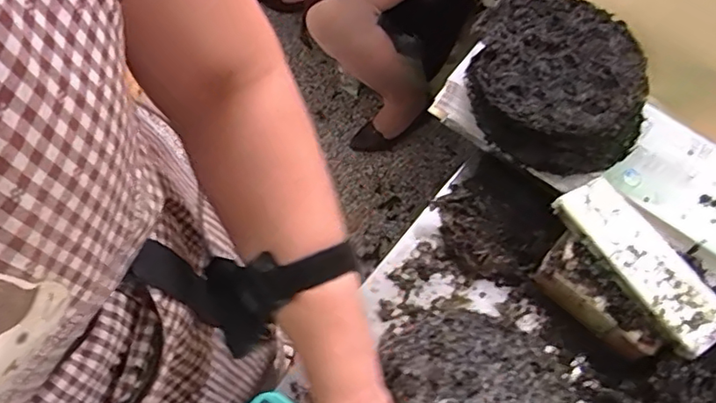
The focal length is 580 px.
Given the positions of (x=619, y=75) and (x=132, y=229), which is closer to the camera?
(x=132, y=229)

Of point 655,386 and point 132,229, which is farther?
point 655,386

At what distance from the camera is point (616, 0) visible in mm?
804

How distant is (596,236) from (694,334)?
13.1 centimetres

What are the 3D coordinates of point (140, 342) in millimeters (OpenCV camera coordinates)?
(-135, 87, 354)

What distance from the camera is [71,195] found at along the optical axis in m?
0.199

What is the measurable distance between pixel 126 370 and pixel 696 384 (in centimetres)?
56.1

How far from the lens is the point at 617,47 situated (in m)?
0.692

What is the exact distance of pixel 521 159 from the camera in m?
0.687

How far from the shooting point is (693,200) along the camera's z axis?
0.687 metres

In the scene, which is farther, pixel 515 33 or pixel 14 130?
pixel 515 33

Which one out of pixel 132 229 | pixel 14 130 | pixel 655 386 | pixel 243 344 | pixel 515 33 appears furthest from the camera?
pixel 515 33

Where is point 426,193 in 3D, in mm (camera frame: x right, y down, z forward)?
(163, -19, 1400)

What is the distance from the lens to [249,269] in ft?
1.262

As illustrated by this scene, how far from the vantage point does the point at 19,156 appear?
0.175 meters

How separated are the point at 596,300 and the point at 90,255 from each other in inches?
21.58

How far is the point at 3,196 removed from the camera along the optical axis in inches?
6.87

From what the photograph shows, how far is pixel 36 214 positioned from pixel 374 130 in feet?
4.260

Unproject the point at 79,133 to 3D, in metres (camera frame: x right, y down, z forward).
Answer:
(-0.097, -0.023, 0.197)

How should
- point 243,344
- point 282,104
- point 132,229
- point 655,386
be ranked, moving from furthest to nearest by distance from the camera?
point 655,386 → point 243,344 → point 282,104 → point 132,229

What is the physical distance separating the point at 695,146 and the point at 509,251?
0.257 m

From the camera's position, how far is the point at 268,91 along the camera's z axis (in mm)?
335

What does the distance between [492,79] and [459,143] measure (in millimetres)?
768
